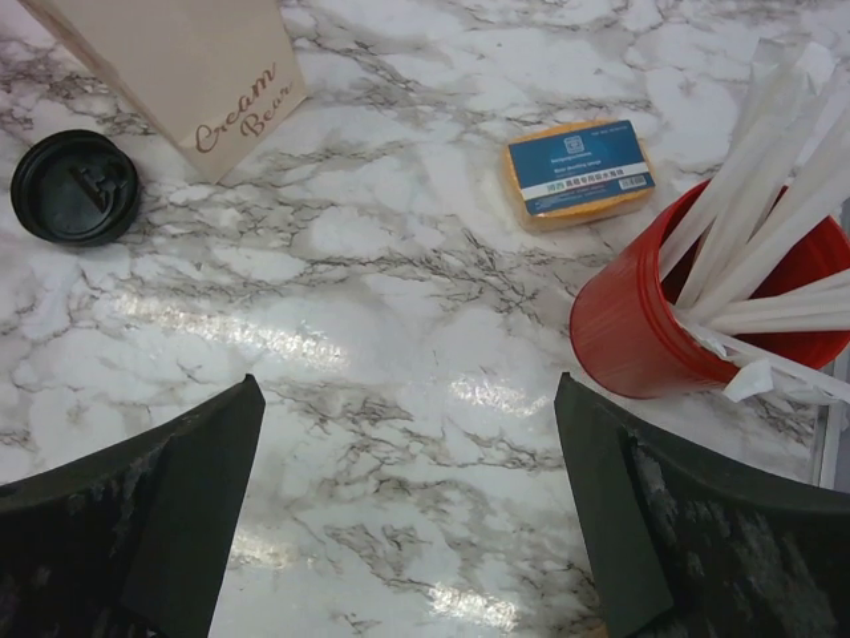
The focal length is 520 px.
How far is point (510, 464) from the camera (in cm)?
38.4
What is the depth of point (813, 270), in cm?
29.1
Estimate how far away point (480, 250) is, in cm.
41.8
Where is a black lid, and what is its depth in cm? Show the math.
Position in the image: (75, 185)
Endpoints: (11, 188), (140, 188)
Size in the image = 140 - 11 = 129 px
True size ~ 9.6 cm
Distance = focal length * true size / size in the image = 520 * 9.6 / 129 = 38.7 cm
